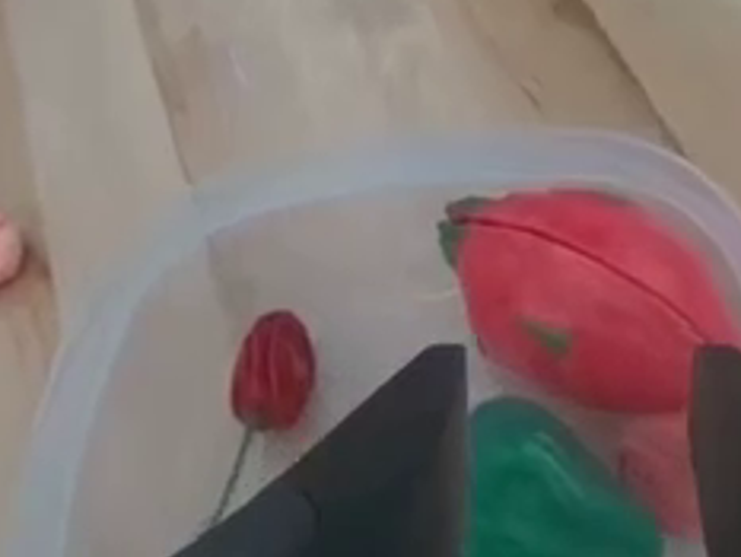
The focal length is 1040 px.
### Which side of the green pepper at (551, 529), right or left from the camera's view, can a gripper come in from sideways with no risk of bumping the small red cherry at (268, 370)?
right

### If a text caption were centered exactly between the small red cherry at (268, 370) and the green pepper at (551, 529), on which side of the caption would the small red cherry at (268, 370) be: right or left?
left

